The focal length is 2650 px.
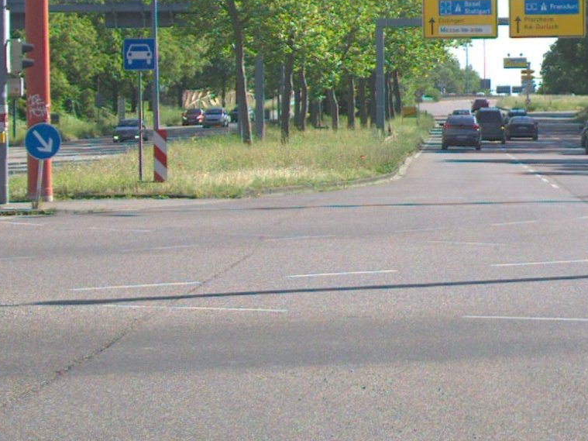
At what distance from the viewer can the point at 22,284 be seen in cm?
2456

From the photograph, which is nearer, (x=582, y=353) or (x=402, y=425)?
(x=402, y=425)

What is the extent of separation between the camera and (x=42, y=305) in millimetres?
21316

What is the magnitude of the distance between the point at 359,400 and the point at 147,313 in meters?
6.19

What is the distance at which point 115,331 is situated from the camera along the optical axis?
62.4ft

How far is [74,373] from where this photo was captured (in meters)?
16.2

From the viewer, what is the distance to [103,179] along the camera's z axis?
4986 cm

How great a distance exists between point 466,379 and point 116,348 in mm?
3124

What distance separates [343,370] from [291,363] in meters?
0.58

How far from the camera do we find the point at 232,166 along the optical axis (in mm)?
55710

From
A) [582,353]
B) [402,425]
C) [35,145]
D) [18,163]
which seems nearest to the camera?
[402,425]

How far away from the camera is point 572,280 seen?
2503 cm

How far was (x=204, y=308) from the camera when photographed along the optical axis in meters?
21.3

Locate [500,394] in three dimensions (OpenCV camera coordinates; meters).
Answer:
(1.17, 0.97, 15.02)

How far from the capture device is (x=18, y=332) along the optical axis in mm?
19032

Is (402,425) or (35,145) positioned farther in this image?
(35,145)

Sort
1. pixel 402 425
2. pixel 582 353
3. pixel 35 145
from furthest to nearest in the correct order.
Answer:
pixel 35 145
pixel 582 353
pixel 402 425

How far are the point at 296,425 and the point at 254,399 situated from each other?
1245 mm

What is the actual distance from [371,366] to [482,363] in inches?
29.0

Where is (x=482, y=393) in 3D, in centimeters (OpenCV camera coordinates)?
(105, 96, 1485)

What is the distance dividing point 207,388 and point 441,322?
5.01 meters

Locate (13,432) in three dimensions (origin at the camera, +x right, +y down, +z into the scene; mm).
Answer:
(-1382, 1036, 13197)
